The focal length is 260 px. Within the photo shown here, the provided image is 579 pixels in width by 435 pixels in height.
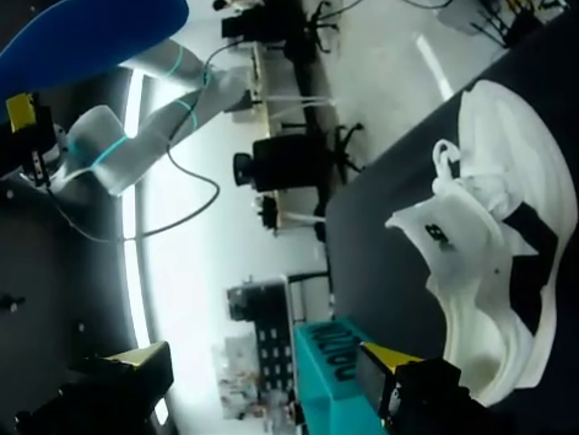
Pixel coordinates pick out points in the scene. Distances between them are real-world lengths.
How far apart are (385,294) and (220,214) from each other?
281.0 cm

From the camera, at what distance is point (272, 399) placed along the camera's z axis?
8.795ft

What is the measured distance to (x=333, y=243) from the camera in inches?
32.61

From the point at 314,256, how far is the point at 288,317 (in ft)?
2.81

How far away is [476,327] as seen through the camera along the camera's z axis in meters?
0.17

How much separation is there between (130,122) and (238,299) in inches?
103.94

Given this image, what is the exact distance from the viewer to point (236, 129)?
10.763 ft

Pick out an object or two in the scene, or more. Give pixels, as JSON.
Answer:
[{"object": "shoe", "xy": [504, 268]}, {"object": "teal box", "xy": [329, 407]}]

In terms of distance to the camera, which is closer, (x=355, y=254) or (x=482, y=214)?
(x=482, y=214)

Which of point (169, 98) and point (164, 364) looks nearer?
point (164, 364)

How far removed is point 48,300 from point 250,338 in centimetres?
235.7

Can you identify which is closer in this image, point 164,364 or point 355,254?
point 164,364

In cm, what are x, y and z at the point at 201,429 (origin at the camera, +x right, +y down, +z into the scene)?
(-122.4, 303.4, 265.6)

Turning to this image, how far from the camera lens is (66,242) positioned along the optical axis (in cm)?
226.8

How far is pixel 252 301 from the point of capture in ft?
8.51

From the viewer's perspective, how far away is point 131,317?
2316 millimetres

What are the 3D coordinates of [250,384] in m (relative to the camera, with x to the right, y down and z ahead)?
(-0.470, 2.136, 2.823)

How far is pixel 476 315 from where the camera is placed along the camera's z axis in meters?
0.17
